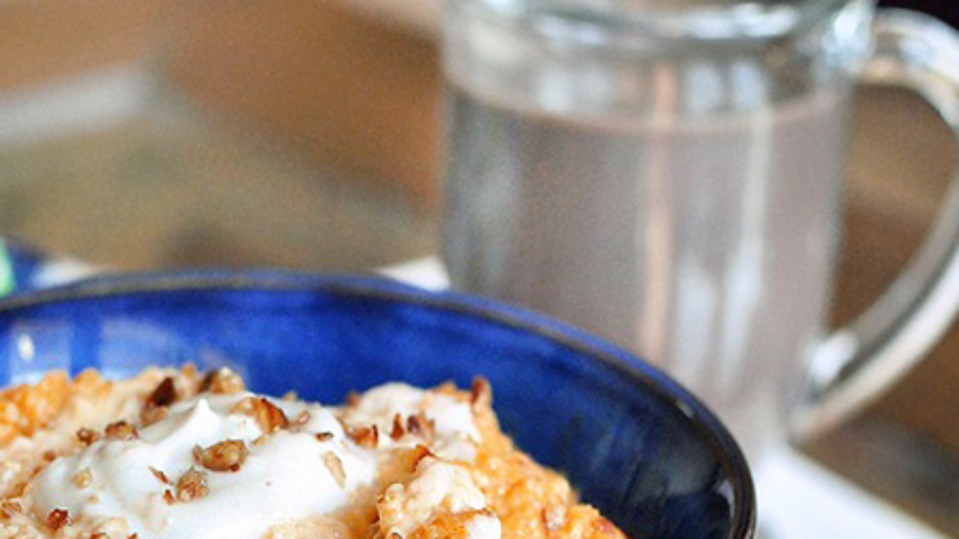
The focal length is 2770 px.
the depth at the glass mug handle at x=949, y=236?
21.3 inches

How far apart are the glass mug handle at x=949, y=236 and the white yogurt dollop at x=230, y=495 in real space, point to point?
8.4 inches

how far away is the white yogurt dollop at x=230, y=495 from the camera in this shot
14.9 inches

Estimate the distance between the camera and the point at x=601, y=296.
20.2 inches

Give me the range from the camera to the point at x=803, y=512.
21.9 inches

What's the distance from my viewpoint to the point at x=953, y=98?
21.0 inches

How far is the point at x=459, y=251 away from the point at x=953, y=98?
3.9 inches

